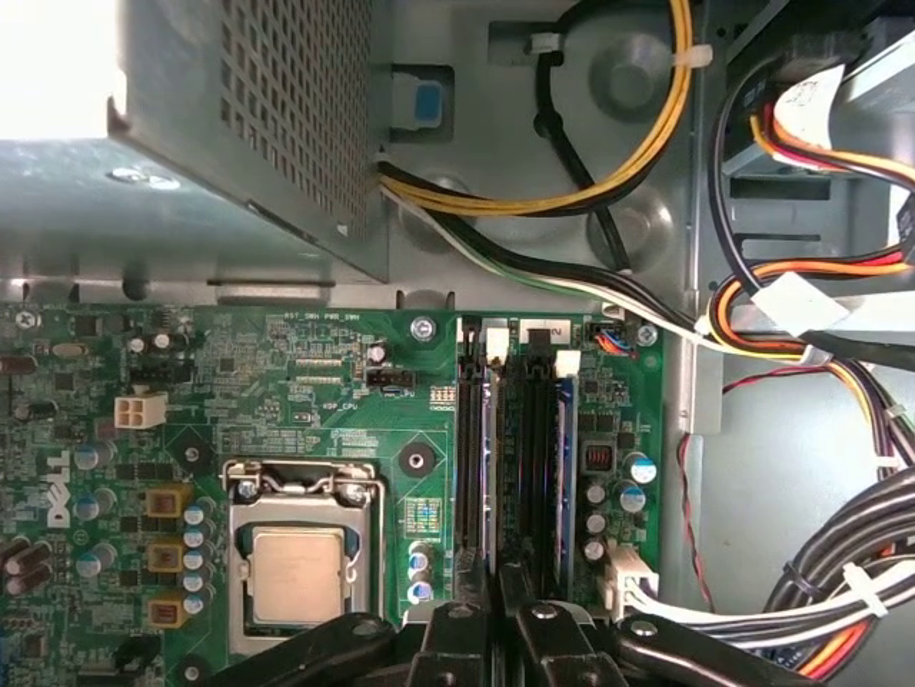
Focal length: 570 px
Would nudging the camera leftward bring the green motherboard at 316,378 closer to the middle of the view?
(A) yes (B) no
A

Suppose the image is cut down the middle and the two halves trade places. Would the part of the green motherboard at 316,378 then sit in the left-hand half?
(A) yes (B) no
B

